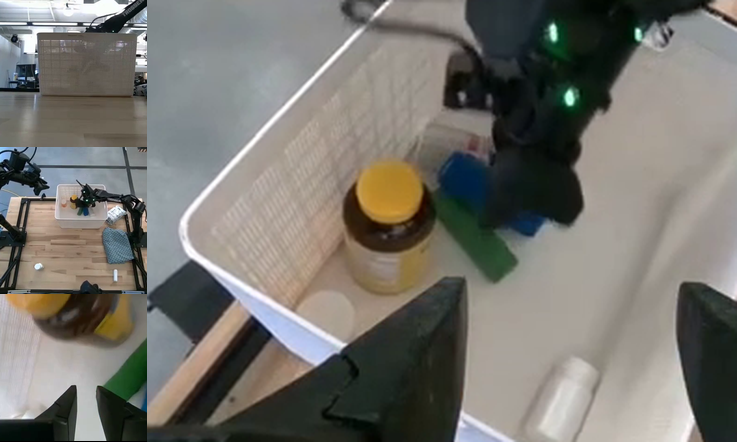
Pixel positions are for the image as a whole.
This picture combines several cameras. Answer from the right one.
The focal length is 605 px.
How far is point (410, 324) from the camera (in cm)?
8.4
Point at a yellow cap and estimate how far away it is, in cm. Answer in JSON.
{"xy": [389, 190], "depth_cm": 44.7}
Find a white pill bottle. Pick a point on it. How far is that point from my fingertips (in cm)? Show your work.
Where the fingertips would meet: pixel (582, 312), depth ≈ 11.0 cm
White pill bottle: pixel (562, 398), depth ≈ 50.0 cm
Forward = object depth - fingertip depth = 50.0 - 11.0 = 39.0 cm
Right of the fingertips ≈ 1.9 cm
Down from the fingertips ≈ 14.0 cm
Total distance = √(forward² + right² + down²) = √(39.0² + 1.9² + 14.0²) = 41.5 cm
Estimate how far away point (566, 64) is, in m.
0.386
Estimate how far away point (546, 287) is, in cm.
57.4
